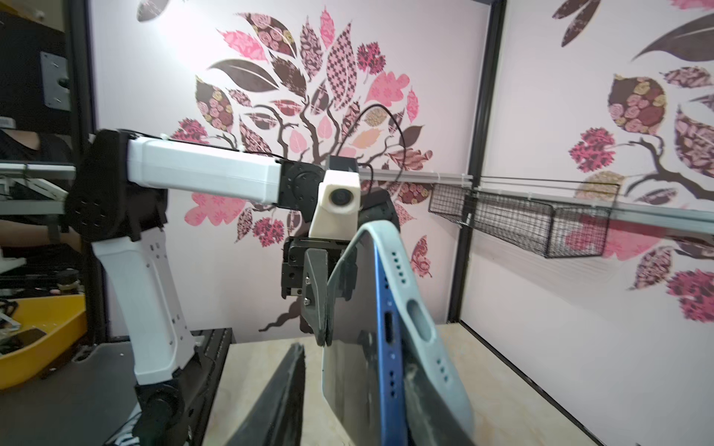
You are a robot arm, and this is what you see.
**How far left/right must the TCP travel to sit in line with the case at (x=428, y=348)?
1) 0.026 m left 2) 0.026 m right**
2

